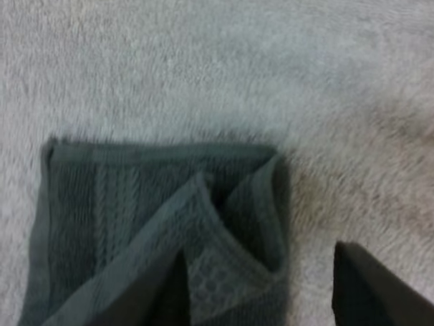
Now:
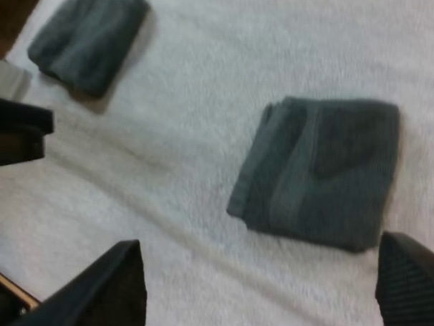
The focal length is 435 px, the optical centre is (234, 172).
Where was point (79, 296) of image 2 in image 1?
on the gripper
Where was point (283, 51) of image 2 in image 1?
[58, 21]
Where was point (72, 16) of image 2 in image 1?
out of view
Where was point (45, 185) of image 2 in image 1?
out of view
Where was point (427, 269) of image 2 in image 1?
on the gripper
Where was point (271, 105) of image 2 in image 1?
[51, 141]
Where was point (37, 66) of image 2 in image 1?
out of view
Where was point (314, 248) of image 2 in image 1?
out of view
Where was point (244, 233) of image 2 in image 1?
out of view
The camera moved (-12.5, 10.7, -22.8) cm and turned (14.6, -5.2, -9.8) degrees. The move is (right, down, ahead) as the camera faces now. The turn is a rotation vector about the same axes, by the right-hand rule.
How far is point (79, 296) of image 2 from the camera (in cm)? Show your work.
Same point in image 1: it moves with the camera, so can't triangulate
Depth by eye ≈ 8.6 cm
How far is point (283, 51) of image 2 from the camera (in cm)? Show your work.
Same point in image 1: (58, 21)
Lens distortion: small
Without the rotation = (58, 21) rotated by (-14.6, 5.2, 9.8) degrees = (128, 118)
Disparity in x = 128 - 283 = -155 px
Pixels from centre = 128 - 234 = -106 px
Depth = (focal length * move right - pixels from centre * move ahead) / disparity = (435 * (-12.5) - (-106) * (-22.8)) / (-155) = (-5437.5 - 2416.8) / (-155) = -7854.3 / (-155) = 50.7 cm
